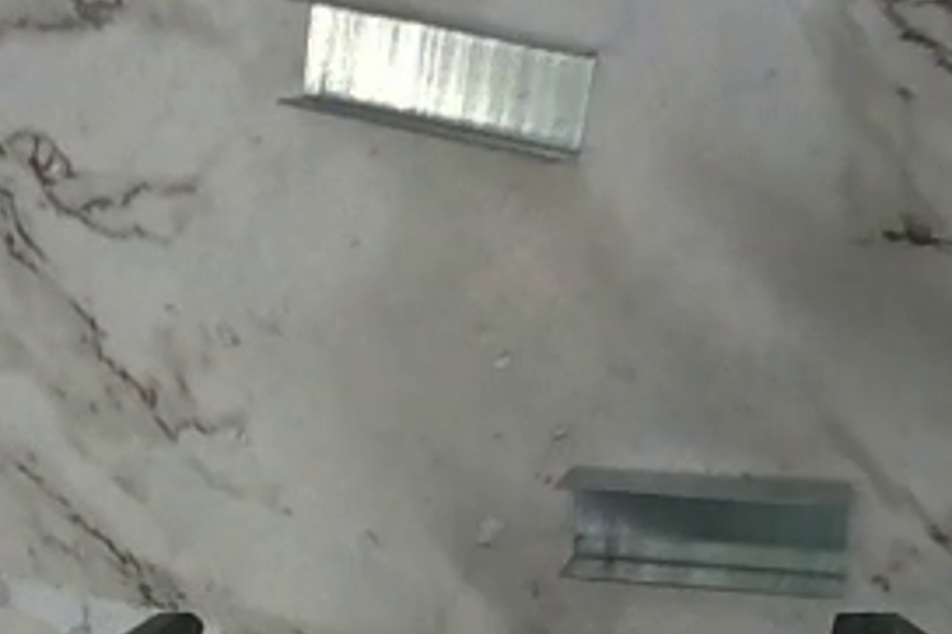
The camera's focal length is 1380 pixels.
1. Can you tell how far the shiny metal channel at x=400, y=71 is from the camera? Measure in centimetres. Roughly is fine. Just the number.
17
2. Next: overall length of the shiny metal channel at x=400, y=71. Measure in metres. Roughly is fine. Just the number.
0.04
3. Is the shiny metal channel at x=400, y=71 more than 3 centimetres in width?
No
